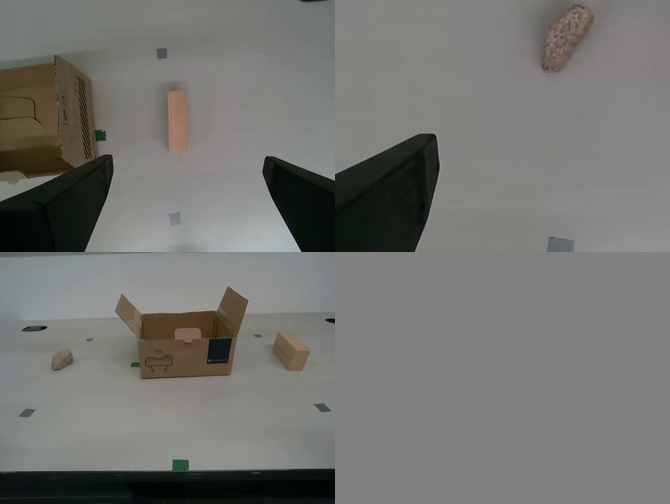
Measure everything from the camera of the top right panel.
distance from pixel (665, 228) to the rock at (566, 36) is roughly 20.2 cm
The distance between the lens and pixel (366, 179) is 8.3 cm.
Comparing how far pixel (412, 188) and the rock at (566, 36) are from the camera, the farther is the rock at (566, 36).
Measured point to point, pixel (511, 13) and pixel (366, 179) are 34.9 cm apart.
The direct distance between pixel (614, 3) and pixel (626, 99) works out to 9.4 cm.
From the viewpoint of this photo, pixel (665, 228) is 39.5 cm away.
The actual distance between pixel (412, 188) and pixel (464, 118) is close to 32.1 cm.
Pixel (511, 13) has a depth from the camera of 40.9 cm.
